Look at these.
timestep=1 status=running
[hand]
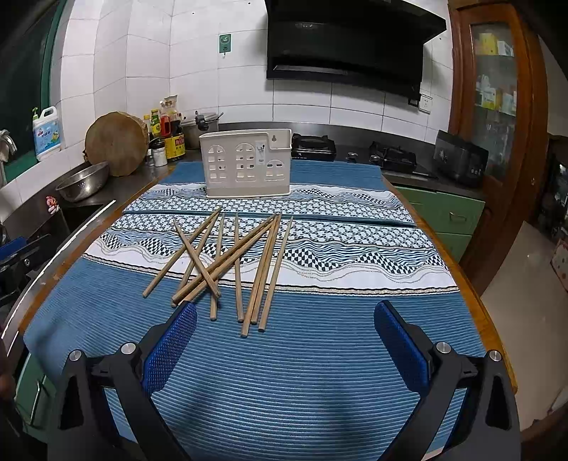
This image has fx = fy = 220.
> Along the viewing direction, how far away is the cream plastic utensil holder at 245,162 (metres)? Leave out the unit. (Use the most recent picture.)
0.430
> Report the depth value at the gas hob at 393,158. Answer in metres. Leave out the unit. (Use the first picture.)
0.936
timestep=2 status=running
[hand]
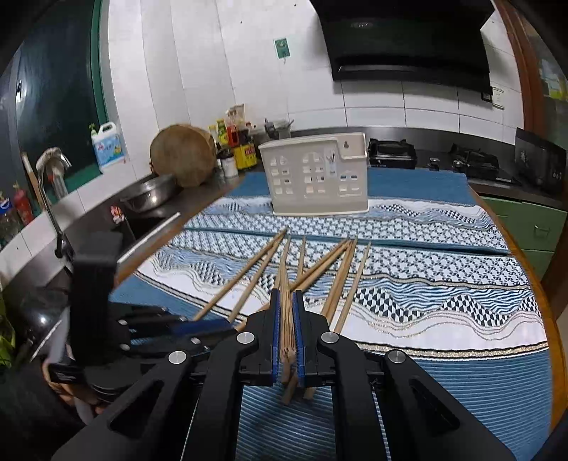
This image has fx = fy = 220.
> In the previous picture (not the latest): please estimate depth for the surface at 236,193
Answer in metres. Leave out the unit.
0.469
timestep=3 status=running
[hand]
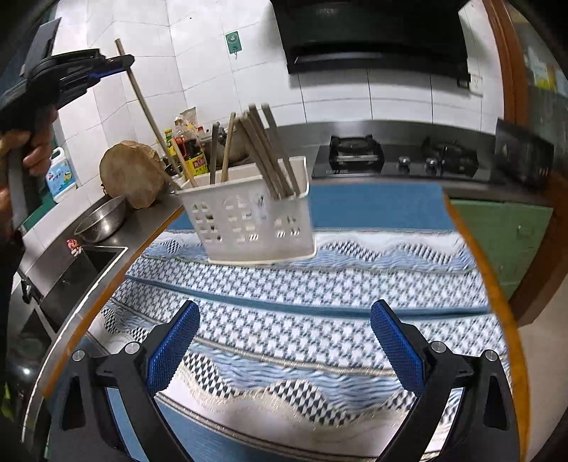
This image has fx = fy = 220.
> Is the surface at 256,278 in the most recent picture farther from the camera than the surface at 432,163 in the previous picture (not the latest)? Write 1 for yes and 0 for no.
0
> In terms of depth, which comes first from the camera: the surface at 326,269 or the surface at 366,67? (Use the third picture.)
surface at 326,269
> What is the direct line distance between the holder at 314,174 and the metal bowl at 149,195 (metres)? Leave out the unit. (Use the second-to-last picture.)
0.693
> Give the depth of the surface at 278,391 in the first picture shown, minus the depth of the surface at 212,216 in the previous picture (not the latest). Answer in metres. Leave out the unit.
-0.338
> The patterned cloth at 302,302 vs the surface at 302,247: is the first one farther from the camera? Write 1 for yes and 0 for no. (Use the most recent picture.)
0
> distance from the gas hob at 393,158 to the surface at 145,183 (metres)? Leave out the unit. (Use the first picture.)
1.098
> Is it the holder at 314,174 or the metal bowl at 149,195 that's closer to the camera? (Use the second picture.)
holder
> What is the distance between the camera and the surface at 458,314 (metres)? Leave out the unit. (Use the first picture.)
0.214
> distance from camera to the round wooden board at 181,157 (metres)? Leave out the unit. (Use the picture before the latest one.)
0.834
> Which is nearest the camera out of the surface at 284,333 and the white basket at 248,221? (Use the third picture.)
surface at 284,333
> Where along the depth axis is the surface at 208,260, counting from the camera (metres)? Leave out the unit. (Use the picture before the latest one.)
0.358
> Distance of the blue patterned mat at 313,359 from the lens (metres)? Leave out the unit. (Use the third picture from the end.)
0.193
